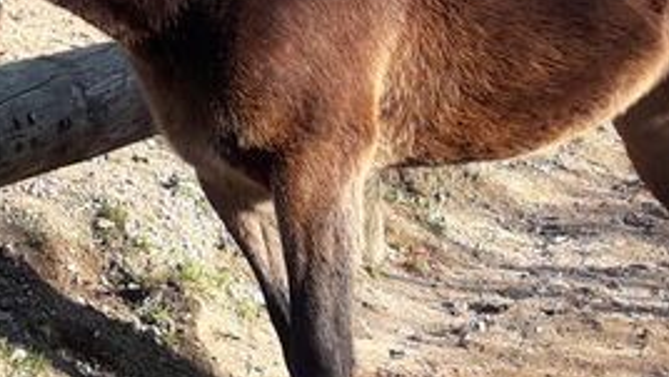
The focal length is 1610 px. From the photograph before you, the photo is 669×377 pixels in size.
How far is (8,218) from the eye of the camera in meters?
5.76

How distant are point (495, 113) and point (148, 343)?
1742 mm

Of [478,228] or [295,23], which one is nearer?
[295,23]

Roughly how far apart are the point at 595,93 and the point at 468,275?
8.73ft

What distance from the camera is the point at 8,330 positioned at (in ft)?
16.7

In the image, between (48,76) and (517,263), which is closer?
(48,76)

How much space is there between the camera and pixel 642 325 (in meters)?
6.46

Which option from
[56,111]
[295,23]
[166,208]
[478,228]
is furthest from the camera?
[478,228]

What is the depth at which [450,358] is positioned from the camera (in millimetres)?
6076

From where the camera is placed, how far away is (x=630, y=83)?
4.62 meters

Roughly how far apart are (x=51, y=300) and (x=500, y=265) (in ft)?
8.32

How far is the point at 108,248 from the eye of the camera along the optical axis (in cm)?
592

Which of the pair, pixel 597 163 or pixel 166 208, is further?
pixel 597 163

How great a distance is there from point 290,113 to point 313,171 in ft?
0.53

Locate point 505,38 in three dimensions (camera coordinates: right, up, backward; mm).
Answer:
(467, 409, -4373)

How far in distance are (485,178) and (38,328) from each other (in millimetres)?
3607

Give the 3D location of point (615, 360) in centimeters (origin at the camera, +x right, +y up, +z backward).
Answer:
(106, -65, -607)

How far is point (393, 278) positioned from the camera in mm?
6972

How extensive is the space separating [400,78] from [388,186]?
11.3 feet

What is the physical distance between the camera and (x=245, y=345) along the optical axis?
19.3ft

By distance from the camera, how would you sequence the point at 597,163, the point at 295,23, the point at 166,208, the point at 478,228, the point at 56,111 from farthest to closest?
1. the point at 597,163
2. the point at 478,228
3. the point at 166,208
4. the point at 56,111
5. the point at 295,23

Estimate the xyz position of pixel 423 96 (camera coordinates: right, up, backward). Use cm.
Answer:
(24, 25, -431)

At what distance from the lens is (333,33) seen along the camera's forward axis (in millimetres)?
3930
